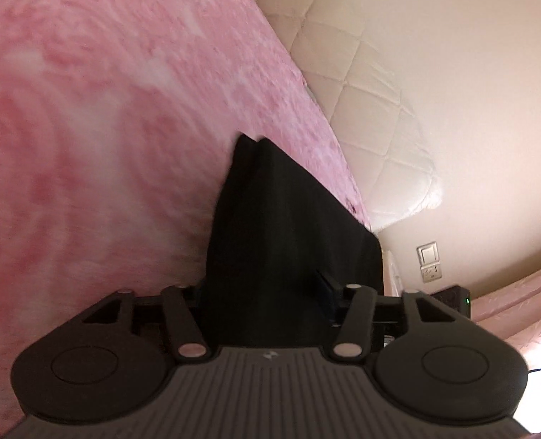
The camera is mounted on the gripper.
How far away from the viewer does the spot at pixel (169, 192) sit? Roughly 15.7 centimeters.
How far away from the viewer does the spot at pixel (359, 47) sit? Roughly 59.2 centimeters.
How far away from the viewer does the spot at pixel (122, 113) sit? Roughly 14.0 centimeters.
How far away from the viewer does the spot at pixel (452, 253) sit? Roughly 88.7 centimeters.
